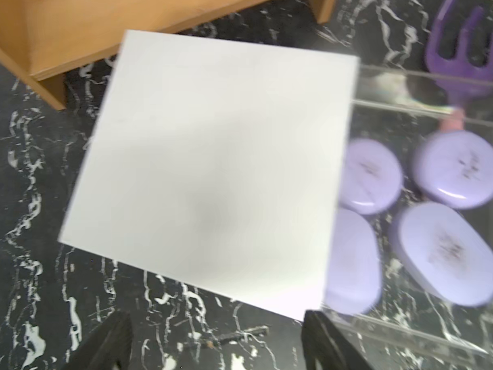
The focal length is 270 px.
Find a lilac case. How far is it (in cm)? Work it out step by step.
Position in the image: (449, 259)
Opposite edges: (416, 281), (475, 231)
Span in the image = √((475 − 416)² + (281 − 231)²) = 77 px
Real span ≈ 4.4 cm
Depth = focal length × real span / span in the image = 270 × 4.4 / 77 = 15.4 cm
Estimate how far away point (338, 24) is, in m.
0.340
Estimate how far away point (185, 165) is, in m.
0.177
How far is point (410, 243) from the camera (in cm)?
16.6
